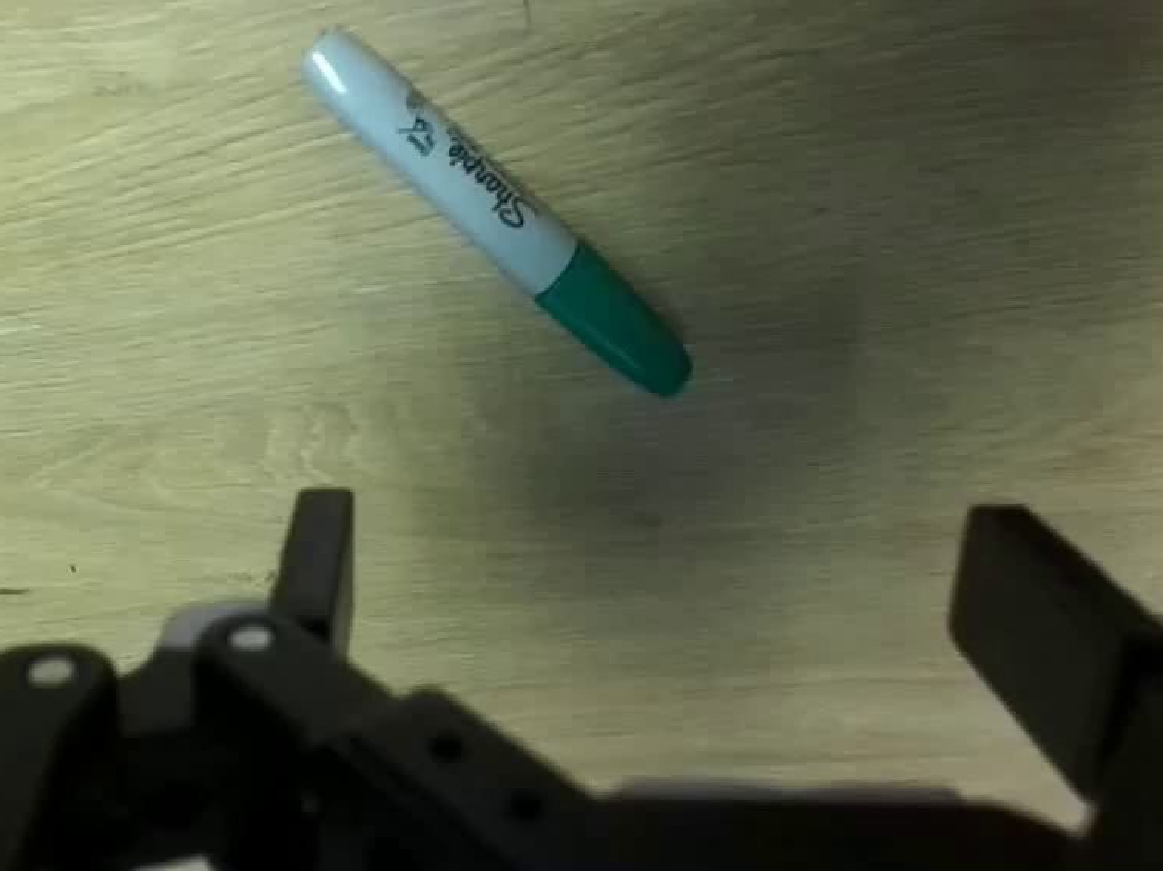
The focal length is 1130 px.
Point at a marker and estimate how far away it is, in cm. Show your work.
Position in the image: (498, 213)
Edges: (312, 47), (686, 385)
Size in pixels = sqrt((686 - 312)^2 + (385 - 47)^2) = 504 px
Actual size: about 14.2 cm
Depth = focal length * actual size / size in pixels = 1130 * 14.2 / 504 = 31.8 cm
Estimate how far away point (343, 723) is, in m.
0.10
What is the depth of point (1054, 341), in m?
0.32
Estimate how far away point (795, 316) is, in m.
0.32
